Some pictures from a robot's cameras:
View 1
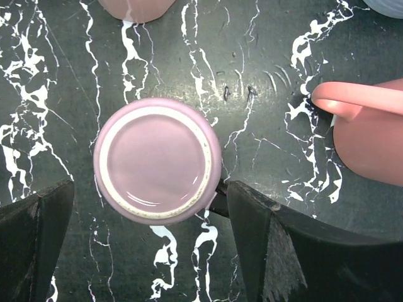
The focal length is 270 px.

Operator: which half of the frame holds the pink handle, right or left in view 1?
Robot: Right.
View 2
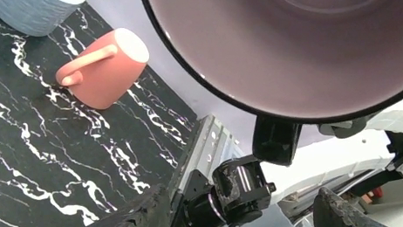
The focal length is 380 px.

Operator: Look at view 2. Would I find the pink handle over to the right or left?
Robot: Left.
